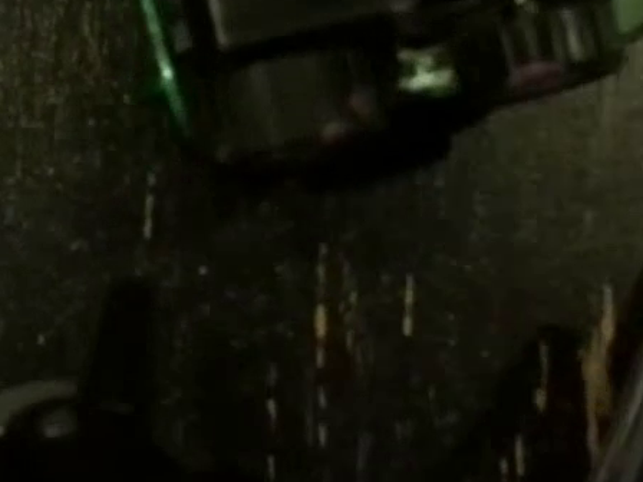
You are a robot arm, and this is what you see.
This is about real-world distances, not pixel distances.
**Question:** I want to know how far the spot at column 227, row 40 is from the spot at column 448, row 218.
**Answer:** 0.062 m

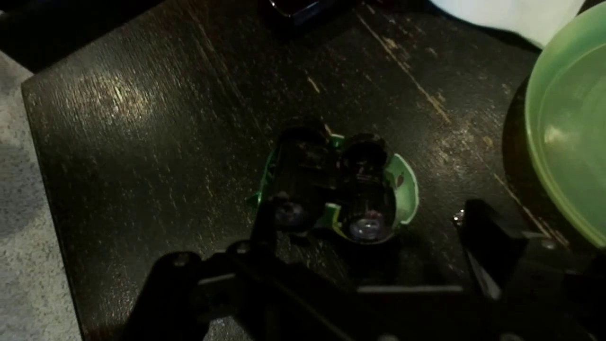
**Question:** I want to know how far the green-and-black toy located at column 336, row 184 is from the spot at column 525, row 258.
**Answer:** 0.083 m

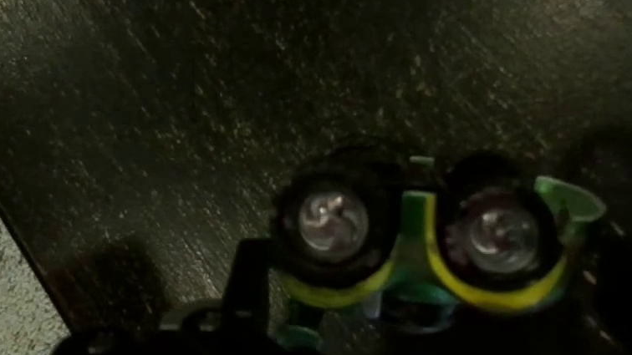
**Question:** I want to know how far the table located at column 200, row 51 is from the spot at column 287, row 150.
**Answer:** 0.050 m

